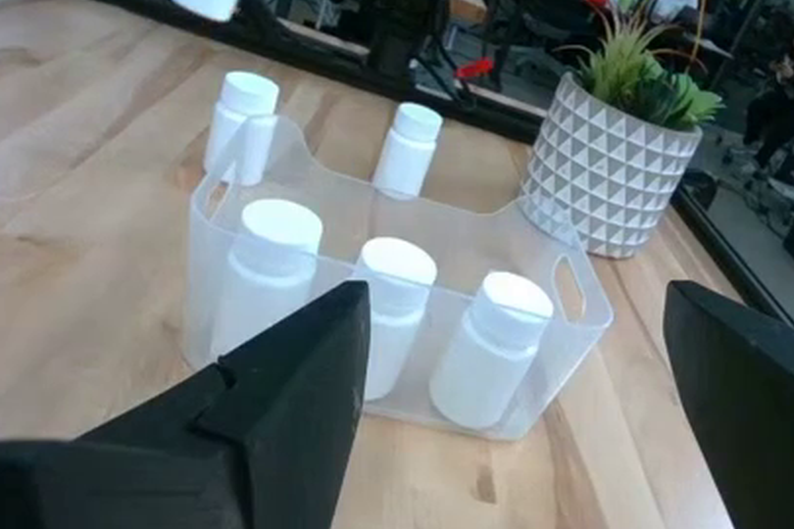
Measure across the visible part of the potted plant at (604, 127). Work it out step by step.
True size ≈ 12.5 cm
Edges: (552, 99), (683, 170)
Size in pixels = √((683 - 552)² + (170 - 99)²) = 149 px
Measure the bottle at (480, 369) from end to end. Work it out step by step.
True size ≈ 7.8 cm
Edges: (453, 421), (529, 280)
Size in pixels = √((529 - 453)² + (421 - 280)²) = 160 px
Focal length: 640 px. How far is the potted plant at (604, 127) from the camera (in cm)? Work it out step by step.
Depth = focal length · true size / size in pixels = 640 · 12.5 / 149 = 53.7 cm
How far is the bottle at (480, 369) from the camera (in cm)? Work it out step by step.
Depth = focal length · true size / size in pixels = 640 · 7.8 / 160 = 31.2 cm
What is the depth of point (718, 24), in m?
4.303
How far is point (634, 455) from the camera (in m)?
0.346
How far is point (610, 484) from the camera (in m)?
0.321
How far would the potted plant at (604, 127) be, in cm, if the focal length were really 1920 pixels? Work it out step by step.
Depth = focal length · true size / size in pixels = 1920 · 12.5 / 149 = 161.1 cm
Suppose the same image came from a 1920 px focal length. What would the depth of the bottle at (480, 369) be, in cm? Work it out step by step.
Depth = focal length · true size / size in pixels = 1920 · 7.8 / 160 = 93.6 cm
